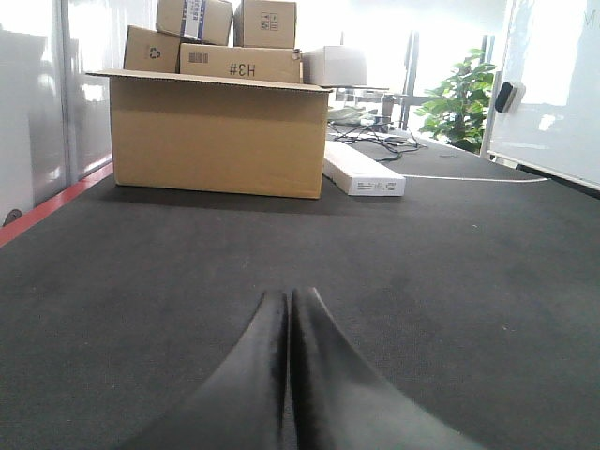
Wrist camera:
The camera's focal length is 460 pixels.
Of the point at (331,164) and the point at (554,381), nearest the camera position is the point at (554,381).
The distance of the point at (538,342) from the point at (331,164) is about 77 cm.
The camera sees the point at (35,326) at a depth of 46 cm.
The depth of the point at (438,184) is 127 cm.
The distance separating the point at (160,77) and the point at (438,184) is roughly 78 cm.
From the viewpoint of this photo, the point at (160,77) is 86 cm away.
The camera is separated from the point at (117,224) by 76 cm.
A straight line from the point at (554,381) to the point at (117,224) would be 64 cm long.
